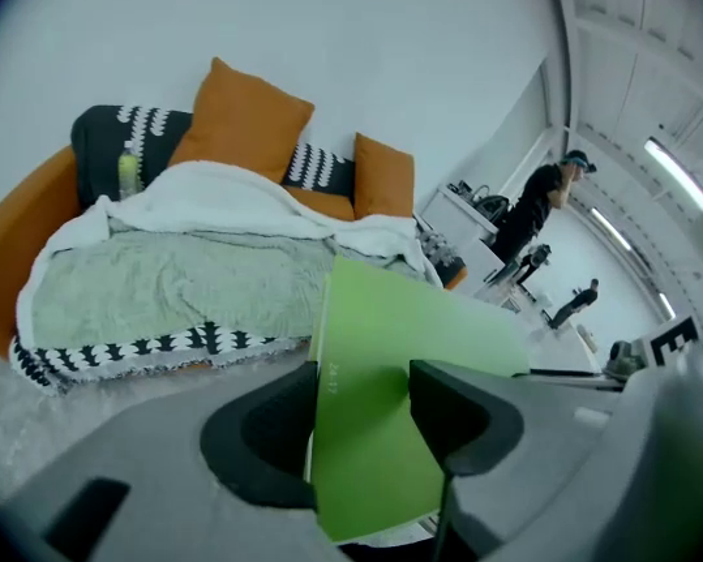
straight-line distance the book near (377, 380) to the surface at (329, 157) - 36.5 in
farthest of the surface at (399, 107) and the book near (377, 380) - The surface at (399, 107)
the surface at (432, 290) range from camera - 5.0 in
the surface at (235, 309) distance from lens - 15.8 in
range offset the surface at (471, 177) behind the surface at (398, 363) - 54.9 in
